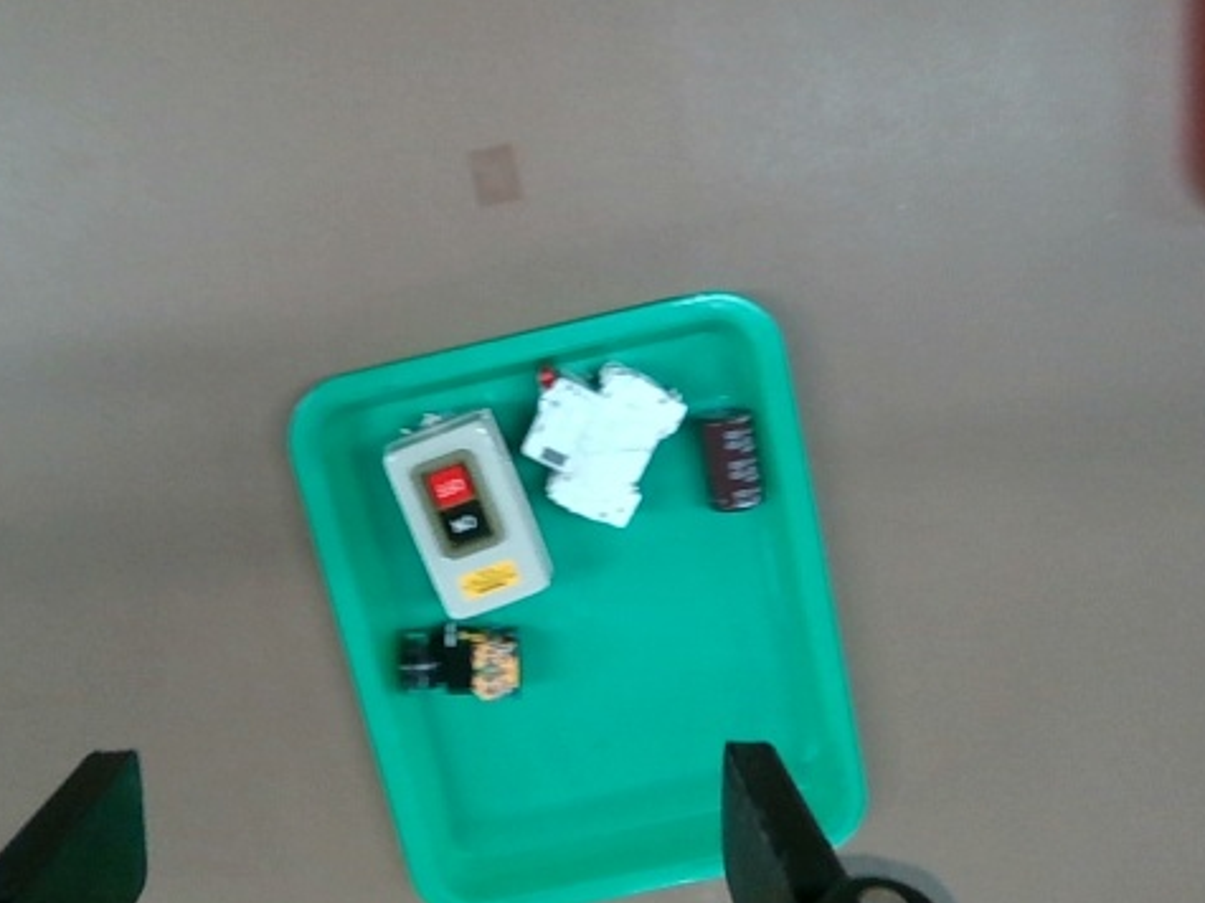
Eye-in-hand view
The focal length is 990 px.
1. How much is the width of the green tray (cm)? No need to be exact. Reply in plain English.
Probably around 26 centimetres.
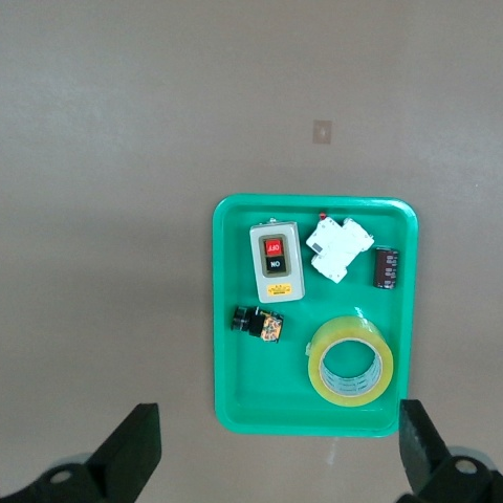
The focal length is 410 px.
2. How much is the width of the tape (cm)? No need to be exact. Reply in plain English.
Probably around 11 centimetres.
